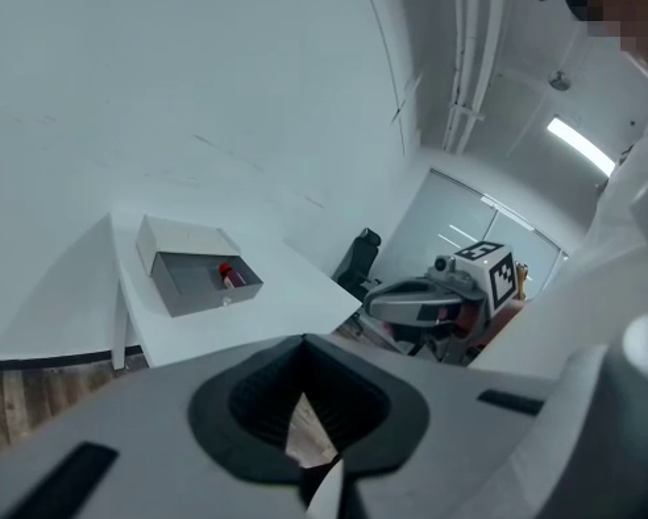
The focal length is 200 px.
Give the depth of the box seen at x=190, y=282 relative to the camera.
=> 0.4 m
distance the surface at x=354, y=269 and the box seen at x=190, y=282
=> 2.1 m
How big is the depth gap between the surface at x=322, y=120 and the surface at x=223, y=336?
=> 0.5 m
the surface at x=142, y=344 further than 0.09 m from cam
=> yep
